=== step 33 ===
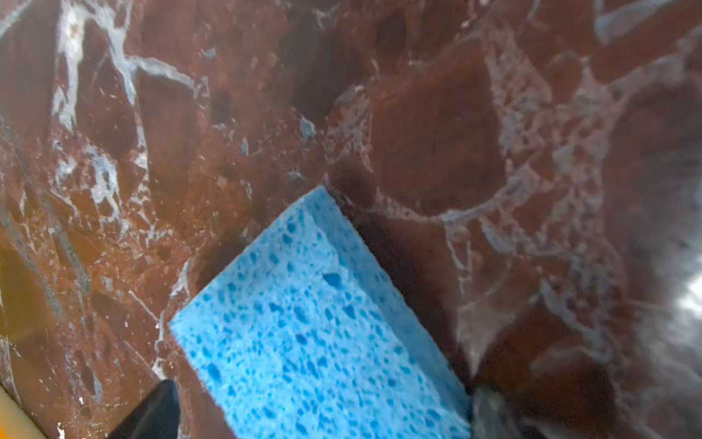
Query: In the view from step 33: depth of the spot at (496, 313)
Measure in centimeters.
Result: 9.6
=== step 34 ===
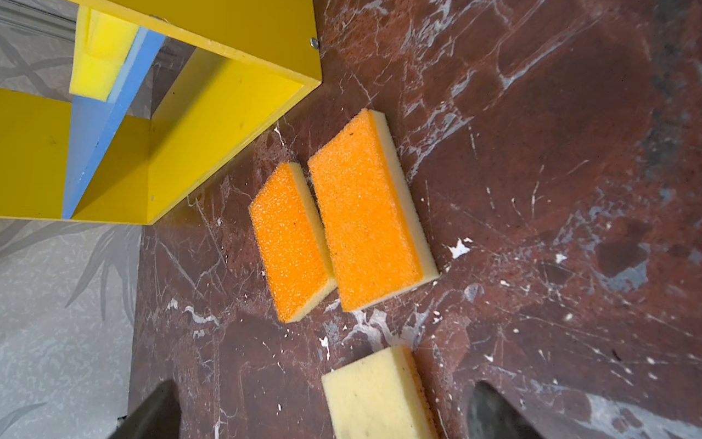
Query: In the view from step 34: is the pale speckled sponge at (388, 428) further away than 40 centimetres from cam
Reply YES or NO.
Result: NO
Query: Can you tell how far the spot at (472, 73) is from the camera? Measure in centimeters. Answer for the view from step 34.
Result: 22.2
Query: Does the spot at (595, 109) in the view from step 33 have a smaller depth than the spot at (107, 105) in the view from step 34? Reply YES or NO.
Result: YES
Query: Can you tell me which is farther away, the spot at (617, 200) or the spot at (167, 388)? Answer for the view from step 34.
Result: spot at (617, 200)
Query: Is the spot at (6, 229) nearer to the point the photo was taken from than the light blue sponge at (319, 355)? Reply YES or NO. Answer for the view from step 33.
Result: NO
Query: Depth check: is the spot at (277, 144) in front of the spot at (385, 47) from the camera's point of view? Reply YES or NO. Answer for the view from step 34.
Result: NO
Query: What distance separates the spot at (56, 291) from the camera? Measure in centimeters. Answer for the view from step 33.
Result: 19.2
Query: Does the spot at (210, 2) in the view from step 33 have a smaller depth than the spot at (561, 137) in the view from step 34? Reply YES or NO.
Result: YES
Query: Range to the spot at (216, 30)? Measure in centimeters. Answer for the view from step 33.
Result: 10.6
